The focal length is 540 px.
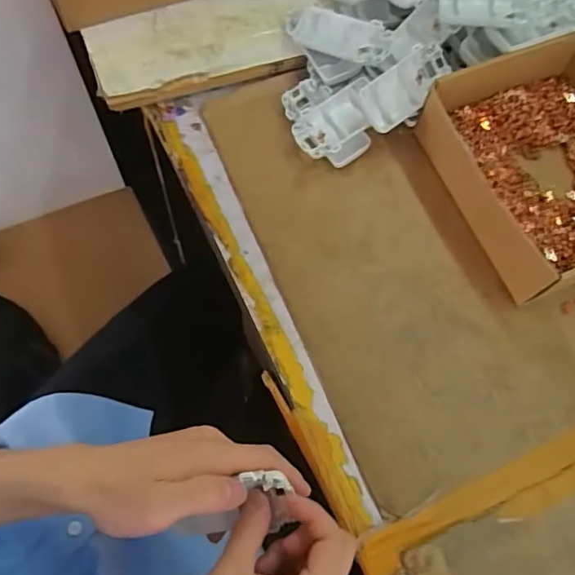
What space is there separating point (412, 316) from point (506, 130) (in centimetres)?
21.5

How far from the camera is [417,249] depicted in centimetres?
51.0

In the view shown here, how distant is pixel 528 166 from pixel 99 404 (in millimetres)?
499

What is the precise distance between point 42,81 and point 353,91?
403 mm

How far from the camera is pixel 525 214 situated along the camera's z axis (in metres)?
0.492

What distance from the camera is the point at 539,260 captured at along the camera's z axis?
1.431ft

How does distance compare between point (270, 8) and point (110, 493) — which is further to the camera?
point (270, 8)

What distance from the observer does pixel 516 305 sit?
484mm

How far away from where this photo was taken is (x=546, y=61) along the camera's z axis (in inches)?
20.66

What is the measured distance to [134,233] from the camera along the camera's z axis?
910 millimetres

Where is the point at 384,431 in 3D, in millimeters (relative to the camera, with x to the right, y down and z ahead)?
(80, 120, 436)

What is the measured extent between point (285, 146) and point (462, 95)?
17.4cm

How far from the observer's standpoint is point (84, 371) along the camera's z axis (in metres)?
0.611

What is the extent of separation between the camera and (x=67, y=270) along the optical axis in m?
0.896

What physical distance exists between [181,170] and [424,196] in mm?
238

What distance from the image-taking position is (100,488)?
326 millimetres

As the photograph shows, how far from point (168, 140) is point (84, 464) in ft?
1.064

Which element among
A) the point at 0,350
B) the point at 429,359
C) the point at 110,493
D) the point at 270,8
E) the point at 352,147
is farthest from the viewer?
the point at 0,350

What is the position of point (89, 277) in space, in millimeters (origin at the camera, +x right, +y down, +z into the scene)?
(-328, -14, 900)

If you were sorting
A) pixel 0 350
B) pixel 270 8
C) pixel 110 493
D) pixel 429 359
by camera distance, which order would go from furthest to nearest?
pixel 0 350 > pixel 270 8 > pixel 429 359 > pixel 110 493

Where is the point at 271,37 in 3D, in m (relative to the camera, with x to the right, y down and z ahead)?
(-0.016, -0.256, 0.568)

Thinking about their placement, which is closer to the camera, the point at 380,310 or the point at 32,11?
the point at 380,310

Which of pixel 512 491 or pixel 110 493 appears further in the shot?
pixel 512 491
